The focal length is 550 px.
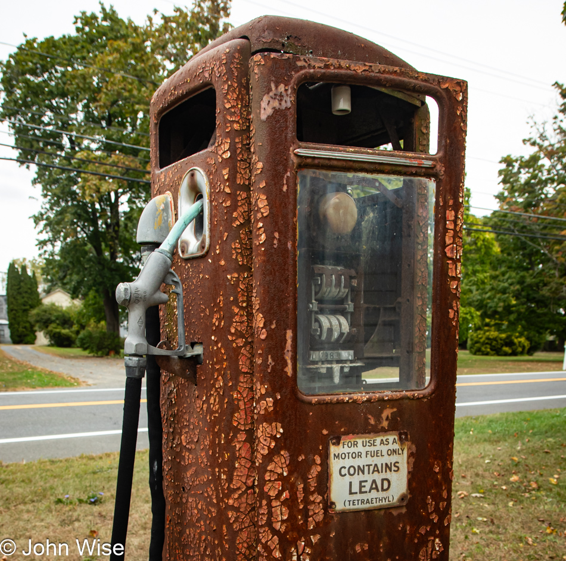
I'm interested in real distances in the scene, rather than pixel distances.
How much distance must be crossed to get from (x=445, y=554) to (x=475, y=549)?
6.74 feet

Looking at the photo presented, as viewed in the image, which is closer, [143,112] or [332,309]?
[332,309]

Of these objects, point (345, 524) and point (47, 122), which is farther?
point (47, 122)

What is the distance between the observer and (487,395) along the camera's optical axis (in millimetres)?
11695

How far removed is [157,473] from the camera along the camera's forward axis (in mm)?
1941

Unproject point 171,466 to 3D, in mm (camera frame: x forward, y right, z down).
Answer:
(2039, -417, 695)

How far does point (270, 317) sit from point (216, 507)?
662 millimetres

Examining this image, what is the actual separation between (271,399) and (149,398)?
535 millimetres

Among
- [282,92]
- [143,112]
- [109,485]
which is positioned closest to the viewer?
[282,92]

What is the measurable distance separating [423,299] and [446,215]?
0.30 m

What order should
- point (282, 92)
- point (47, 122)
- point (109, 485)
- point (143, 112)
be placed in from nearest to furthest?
point (282, 92) < point (109, 485) < point (143, 112) < point (47, 122)

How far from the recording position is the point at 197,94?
80.7 inches

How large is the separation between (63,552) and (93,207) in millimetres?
17637

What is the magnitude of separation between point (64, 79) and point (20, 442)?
15192 mm

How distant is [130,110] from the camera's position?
15812 millimetres

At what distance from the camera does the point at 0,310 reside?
183ft

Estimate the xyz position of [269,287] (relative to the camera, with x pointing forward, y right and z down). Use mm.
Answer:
(1664, -41, 23)

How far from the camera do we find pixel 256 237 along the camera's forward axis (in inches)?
66.4

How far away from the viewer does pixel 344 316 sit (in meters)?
1.85

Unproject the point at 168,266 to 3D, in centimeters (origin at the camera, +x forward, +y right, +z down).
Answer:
(175, -37, -4)

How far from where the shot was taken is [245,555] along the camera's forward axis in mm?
1709

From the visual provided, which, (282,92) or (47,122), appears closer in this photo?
(282,92)

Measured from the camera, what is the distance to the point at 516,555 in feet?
11.6
